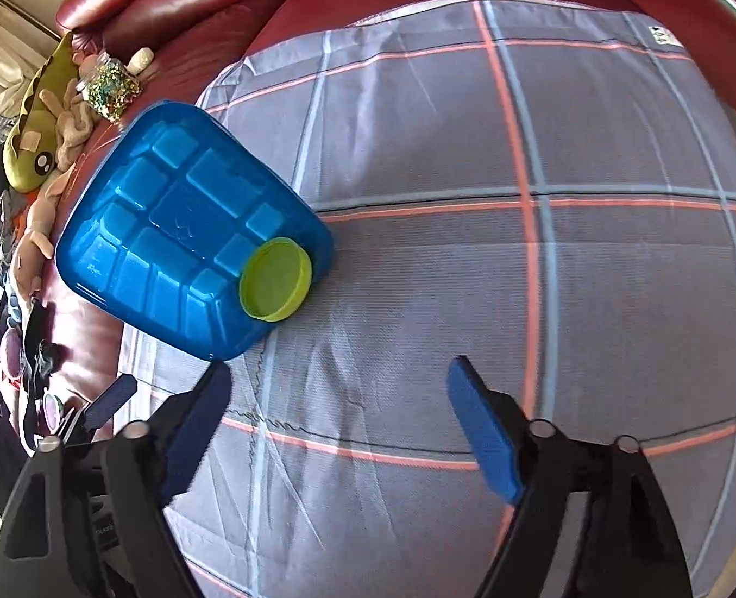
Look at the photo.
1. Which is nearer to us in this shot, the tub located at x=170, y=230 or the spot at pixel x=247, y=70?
The tub located at x=170, y=230
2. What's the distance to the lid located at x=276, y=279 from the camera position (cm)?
21.1 centimeters
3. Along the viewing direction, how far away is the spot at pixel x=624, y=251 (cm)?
15.5 centimeters
